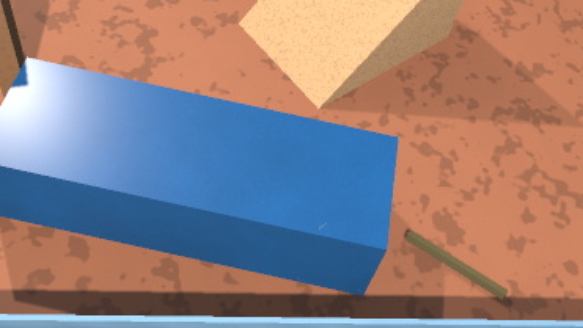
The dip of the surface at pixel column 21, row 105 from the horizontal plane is 0 degrees.
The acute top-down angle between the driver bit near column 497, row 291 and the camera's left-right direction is 33 degrees.
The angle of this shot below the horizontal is 56 degrees.
